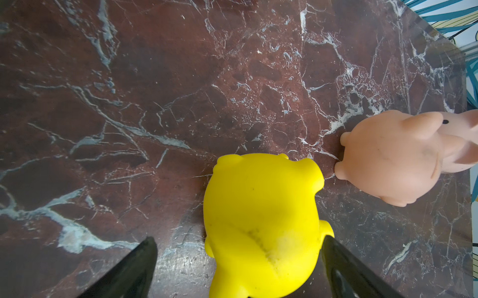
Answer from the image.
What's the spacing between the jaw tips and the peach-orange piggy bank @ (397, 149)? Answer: 0.23 m
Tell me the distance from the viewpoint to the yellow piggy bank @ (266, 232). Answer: 0.11 m
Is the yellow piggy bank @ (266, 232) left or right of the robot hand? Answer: right
